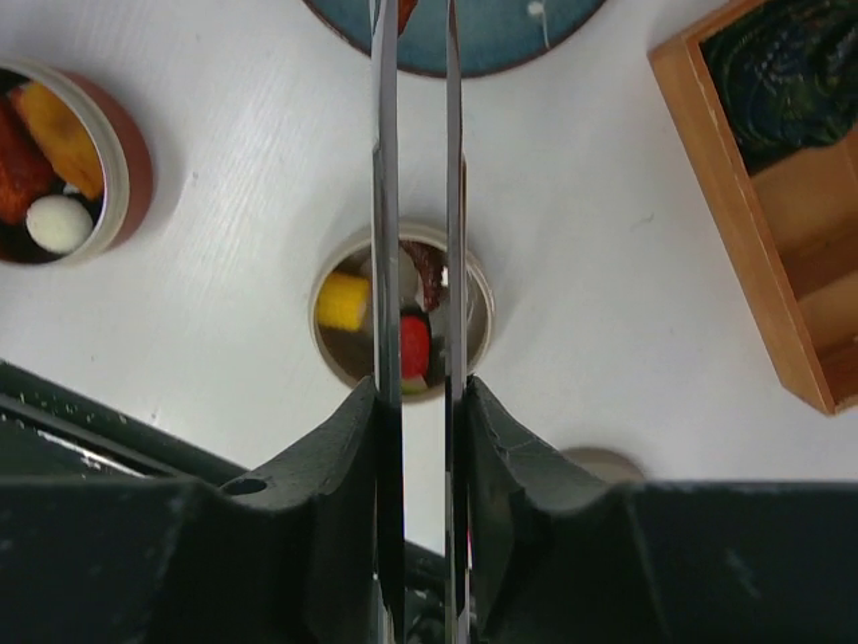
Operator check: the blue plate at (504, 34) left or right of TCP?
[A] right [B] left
A
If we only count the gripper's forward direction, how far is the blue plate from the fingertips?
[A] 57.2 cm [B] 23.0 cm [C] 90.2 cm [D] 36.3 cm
B
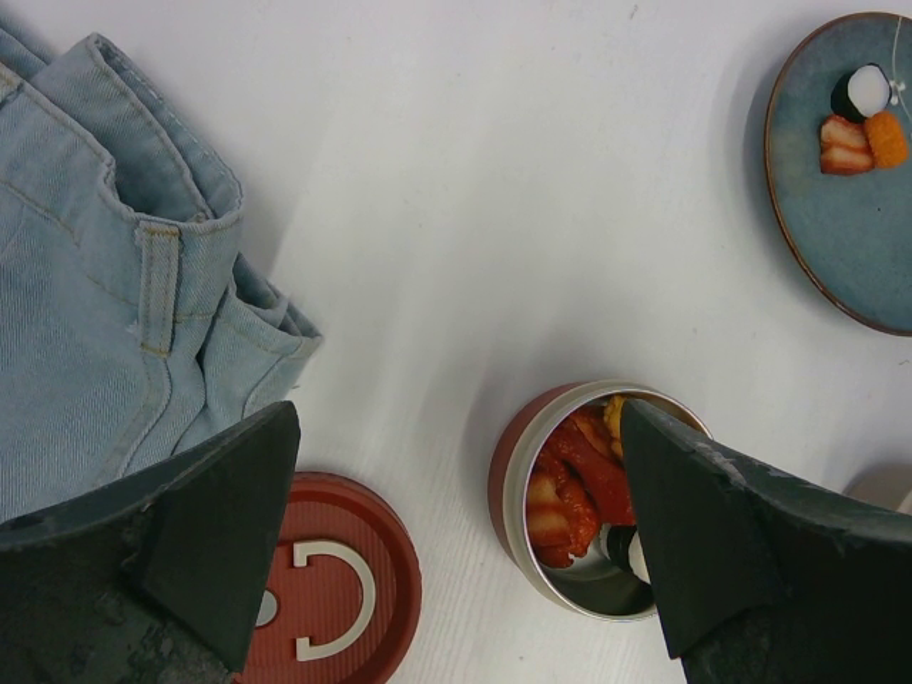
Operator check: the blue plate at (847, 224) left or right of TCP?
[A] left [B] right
B
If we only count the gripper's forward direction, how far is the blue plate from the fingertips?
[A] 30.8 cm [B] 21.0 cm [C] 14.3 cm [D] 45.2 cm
B
